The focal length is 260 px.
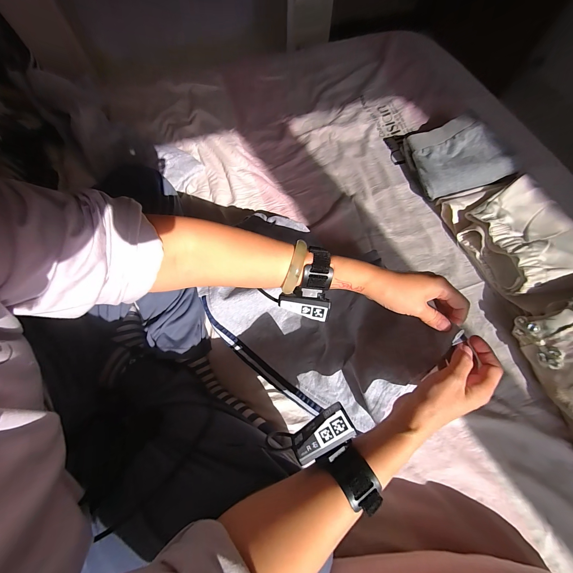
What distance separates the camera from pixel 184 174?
607mm

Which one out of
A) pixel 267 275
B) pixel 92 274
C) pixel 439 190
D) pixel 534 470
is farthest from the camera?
pixel 439 190

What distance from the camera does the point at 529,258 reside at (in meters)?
0.48

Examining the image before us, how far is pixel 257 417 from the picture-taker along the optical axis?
1.454 feet

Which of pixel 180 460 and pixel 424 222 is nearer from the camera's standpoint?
pixel 180 460

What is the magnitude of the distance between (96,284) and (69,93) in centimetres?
60.9

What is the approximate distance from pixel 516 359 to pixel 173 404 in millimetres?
600

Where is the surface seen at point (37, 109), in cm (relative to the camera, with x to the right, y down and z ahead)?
(-48.1, -34.1, 51.1)

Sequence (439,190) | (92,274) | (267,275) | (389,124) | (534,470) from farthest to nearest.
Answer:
(389,124)
(439,190)
(534,470)
(267,275)
(92,274)

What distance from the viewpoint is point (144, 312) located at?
484mm

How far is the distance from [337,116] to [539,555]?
928 mm

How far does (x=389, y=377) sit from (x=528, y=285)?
0.33 meters

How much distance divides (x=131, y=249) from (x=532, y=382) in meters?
0.64

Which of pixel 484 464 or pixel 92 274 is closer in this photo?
pixel 92 274

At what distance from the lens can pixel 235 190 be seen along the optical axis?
609 mm

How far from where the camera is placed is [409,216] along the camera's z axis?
0.60 meters

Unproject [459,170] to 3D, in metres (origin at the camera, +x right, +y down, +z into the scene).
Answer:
(0.380, -0.256, 0.582)

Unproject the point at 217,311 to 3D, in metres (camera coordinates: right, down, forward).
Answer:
(-0.116, 0.043, 0.449)

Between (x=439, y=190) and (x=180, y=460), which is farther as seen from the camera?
(x=439, y=190)

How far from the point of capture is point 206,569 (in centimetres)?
21.6

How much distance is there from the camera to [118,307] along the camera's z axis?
467mm

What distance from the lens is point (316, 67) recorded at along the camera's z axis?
0.79 metres

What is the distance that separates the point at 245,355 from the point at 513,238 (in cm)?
56.2
